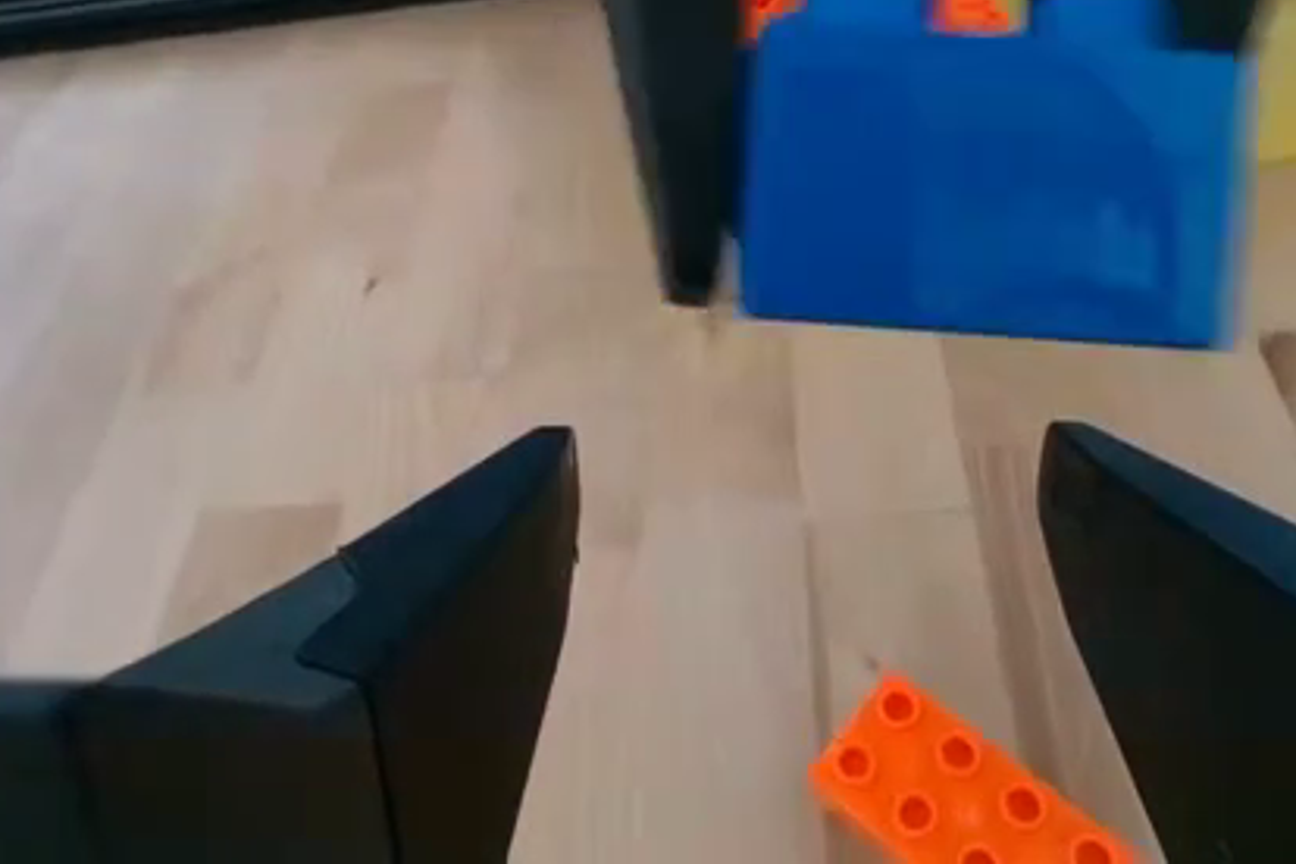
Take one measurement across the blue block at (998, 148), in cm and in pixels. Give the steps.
Real span ≈ 2.1 cm
Edges: (985, 330), (1007, 37)
Apparent span = sqrt((1007 - 985)^2 + (330 - 37)^2) = 294 px
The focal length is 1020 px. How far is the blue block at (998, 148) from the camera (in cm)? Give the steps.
Distance = focal length * real span / apparent span = 1020 * 2.1 / 294 = 7.3 cm
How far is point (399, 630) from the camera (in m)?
0.07
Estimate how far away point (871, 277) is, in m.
0.07
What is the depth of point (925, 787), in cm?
21.8
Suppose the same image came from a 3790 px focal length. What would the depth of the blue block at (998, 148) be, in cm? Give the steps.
Distance = focal length * real span / apparent span = 3790 * 2.1 / 294 = 27.1 cm
